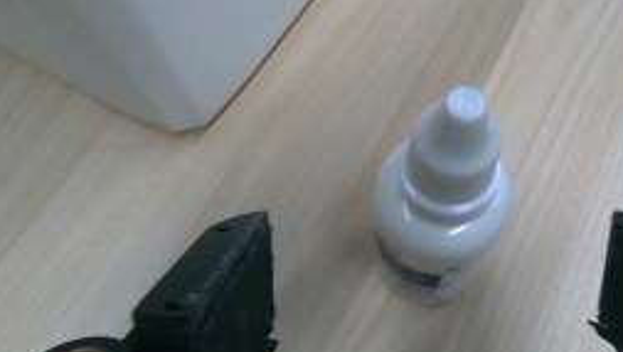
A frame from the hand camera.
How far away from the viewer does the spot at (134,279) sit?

0.168 m

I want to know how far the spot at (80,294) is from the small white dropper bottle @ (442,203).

0.120 m

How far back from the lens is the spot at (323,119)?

0.182 m

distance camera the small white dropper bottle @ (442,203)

0.100 m

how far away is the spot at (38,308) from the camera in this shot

0.168 m

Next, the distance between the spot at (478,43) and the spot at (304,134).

0.071 m

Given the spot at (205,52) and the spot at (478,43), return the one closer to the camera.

the spot at (205,52)

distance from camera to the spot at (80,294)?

0.168 m

